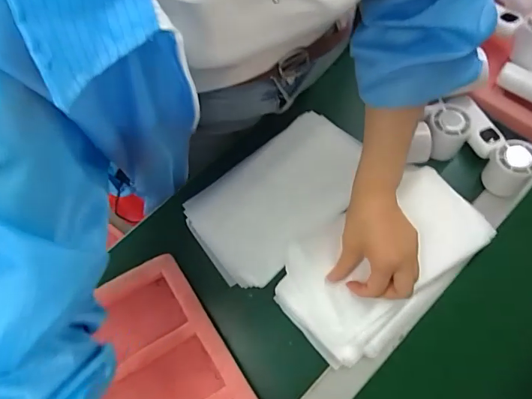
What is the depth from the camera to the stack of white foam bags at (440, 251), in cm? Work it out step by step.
Opposite edges: (302, 332), (451, 186)
Actual size across the line of sight: about 26.0 cm
Size in the image = sqrt((451 - 302)^2 + (332 - 186)^2) = 209 px
Focal length: about 420 px
Depth = focal length * actual size / size in the image = 420 * 26.0 / 209 = 52.2 cm
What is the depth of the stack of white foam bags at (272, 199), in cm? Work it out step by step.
Opposite edges: (208, 257), (360, 142)
Actual size across the line of sight: about 25.8 cm
Size in the image = sqrt((360 - 208)^2 + (257 - 142)^2) = 191 px
Depth = focal length * actual size / size in the image = 420 * 25.8 / 191 = 56.7 cm
